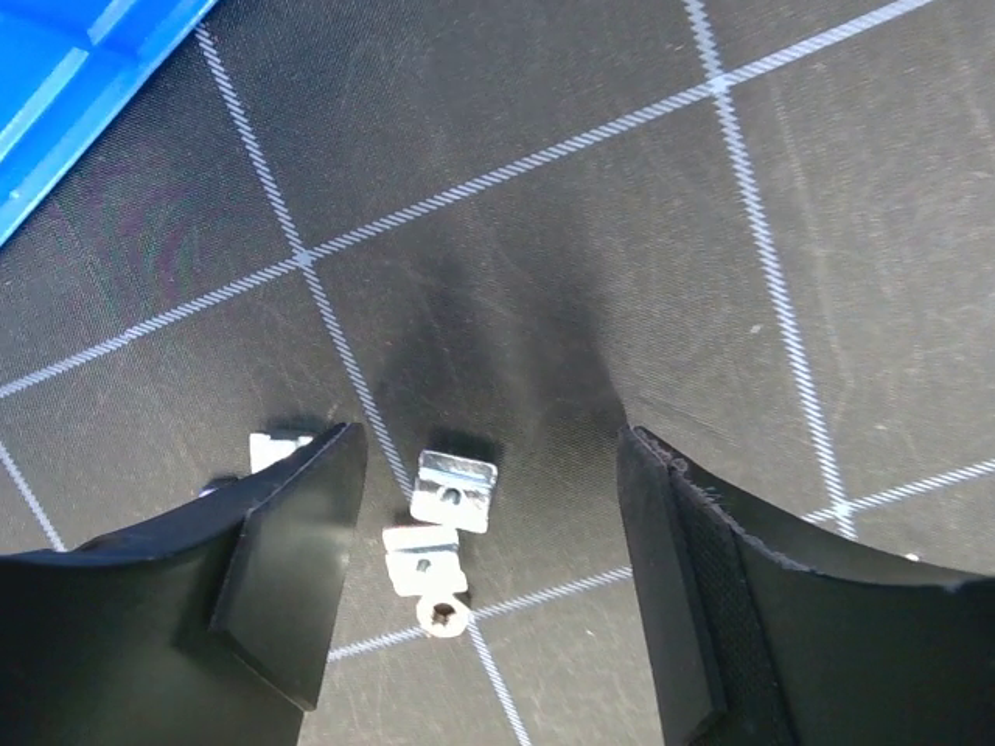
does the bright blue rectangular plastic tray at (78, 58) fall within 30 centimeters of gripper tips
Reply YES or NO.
YES.

